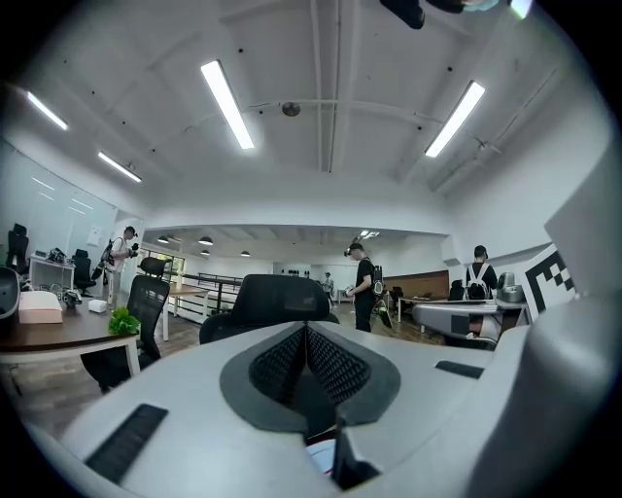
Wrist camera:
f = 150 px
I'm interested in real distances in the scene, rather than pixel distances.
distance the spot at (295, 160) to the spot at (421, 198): 2.83 meters
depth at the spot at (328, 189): 2.82 meters
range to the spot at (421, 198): 2.67 meters
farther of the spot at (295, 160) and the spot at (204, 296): The spot at (295, 160)
